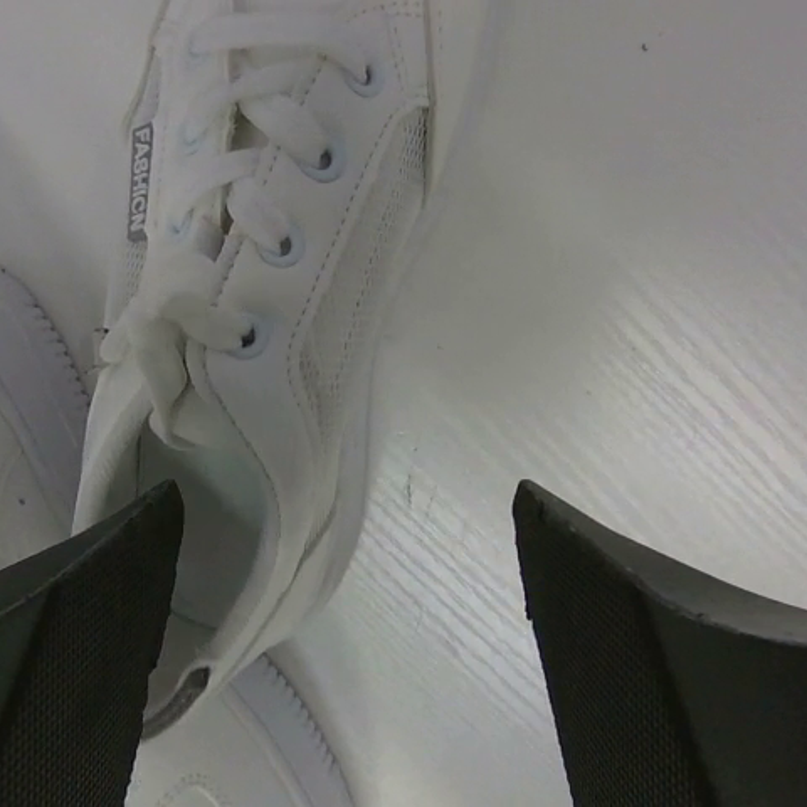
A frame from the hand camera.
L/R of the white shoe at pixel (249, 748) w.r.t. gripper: Left
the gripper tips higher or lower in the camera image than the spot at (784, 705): Higher
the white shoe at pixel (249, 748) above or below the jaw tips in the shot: Below
